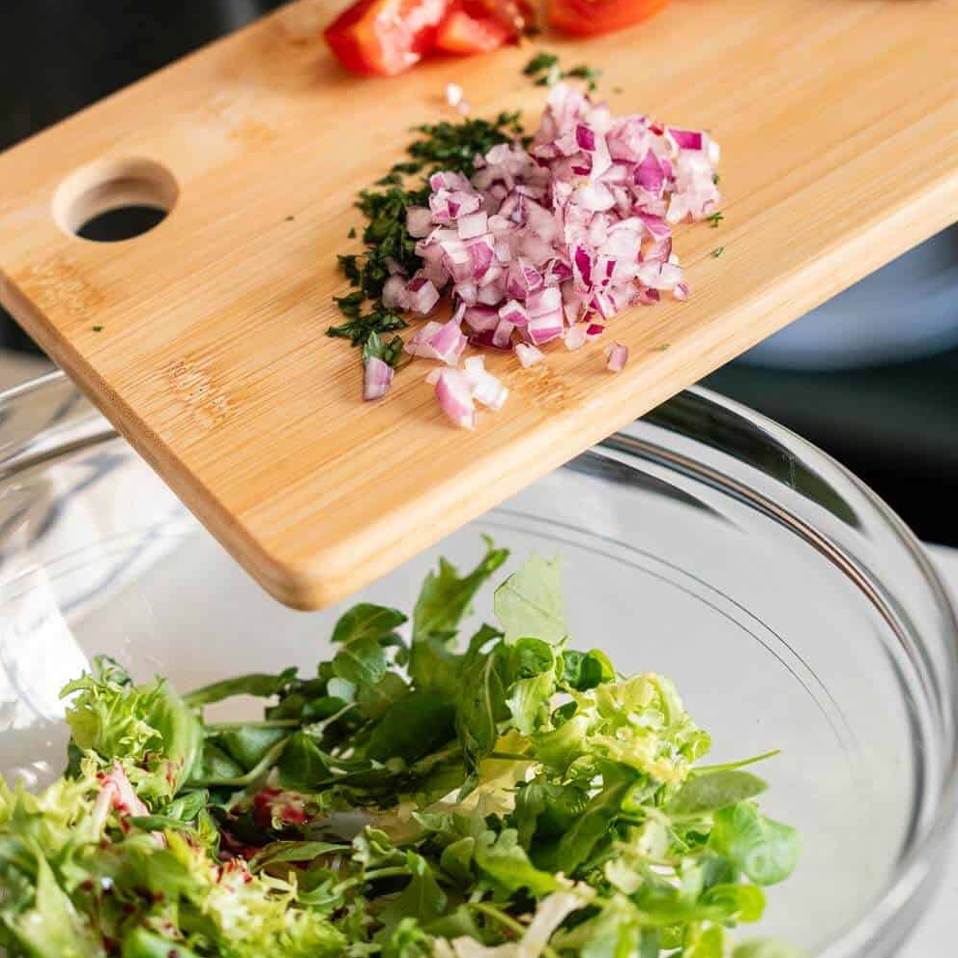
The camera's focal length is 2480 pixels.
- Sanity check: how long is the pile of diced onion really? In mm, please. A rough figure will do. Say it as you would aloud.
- ninety-three millimetres
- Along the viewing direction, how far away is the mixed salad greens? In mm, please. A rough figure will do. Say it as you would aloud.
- five hundred five millimetres
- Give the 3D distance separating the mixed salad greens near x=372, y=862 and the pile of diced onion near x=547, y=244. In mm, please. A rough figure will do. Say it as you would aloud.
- one hundred thirty-eight millimetres
